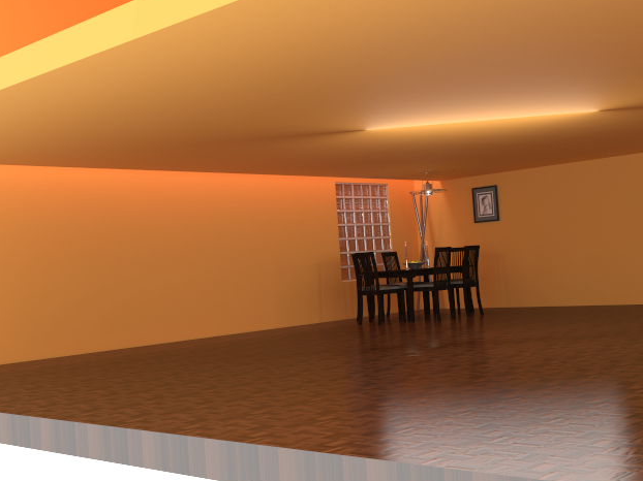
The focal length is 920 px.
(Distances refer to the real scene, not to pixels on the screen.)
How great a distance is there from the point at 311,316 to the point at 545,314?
2675 mm

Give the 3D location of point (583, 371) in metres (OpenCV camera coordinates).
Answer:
(1.43, 0.72, 5.15)

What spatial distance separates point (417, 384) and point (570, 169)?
22.7 ft

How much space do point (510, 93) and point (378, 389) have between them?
91.6 inches

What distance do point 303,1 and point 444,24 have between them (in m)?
0.82

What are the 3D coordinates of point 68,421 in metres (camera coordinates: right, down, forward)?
(-1.23, 0.88, 4.37)

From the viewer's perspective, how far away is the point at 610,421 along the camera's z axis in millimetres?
3607

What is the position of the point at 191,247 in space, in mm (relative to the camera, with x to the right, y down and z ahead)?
(-1374, 71, 9636)

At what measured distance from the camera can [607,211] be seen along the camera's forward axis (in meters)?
11.0

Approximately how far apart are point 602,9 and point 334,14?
122cm

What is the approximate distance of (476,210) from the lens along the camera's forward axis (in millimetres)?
12097

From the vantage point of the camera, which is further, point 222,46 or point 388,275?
point 388,275

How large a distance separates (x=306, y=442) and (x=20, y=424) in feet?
6.30

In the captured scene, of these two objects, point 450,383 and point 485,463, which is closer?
point 485,463

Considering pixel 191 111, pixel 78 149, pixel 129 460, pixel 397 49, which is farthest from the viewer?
pixel 78 149

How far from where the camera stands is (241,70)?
4.76m

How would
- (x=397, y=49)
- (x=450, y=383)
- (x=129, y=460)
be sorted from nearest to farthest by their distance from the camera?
(x=129, y=460) < (x=397, y=49) < (x=450, y=383)

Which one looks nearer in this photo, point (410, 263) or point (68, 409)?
point (68, 409)

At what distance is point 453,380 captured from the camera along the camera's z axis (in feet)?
16.7

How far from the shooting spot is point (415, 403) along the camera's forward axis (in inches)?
171

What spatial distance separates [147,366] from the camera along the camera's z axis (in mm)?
6867

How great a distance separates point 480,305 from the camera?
10743 millimetres

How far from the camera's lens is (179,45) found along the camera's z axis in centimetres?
414
